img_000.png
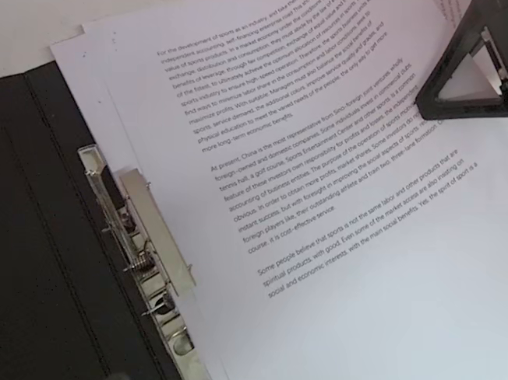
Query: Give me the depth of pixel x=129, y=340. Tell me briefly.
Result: Close to 299 mm.
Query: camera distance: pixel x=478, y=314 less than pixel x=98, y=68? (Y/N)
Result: Y
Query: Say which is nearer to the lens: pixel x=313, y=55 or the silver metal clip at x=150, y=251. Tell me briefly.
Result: Going with the silver metal clip at x=150, y=251.
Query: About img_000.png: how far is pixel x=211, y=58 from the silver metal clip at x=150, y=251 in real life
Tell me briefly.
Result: It's about 123 mm.
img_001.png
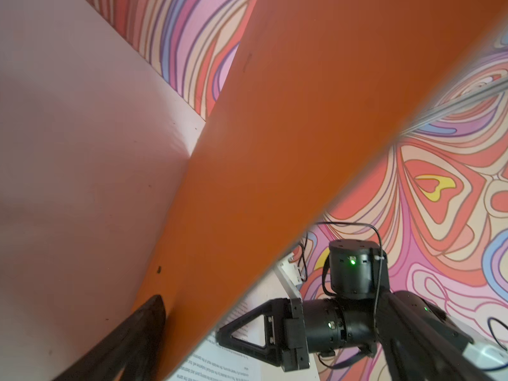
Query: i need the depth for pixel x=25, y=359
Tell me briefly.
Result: Its depth is about 133 mm.
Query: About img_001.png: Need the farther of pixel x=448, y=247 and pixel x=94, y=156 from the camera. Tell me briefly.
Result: Pixel x=448, y=247 is deeper.
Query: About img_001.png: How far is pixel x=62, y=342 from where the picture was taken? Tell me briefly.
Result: Roughly 149 mm.
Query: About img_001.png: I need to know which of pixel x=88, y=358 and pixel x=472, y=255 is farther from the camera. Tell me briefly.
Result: That would be pixel x=472, y=255.
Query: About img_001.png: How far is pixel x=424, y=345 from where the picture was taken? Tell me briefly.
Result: Looks like 64 mm.
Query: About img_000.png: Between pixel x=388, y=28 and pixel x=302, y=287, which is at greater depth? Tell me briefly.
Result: Pixel x=388, y=28 is the more distant one.
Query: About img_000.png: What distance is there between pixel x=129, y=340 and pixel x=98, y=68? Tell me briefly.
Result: Somewhere around 156 mm.
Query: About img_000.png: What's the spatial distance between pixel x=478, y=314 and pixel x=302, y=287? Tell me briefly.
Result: Around 104 mm, point to point.
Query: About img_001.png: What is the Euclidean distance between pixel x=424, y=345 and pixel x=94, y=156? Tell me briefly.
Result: About 274 mm.
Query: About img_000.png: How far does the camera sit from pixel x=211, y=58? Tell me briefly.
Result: Looks like 356 mm.
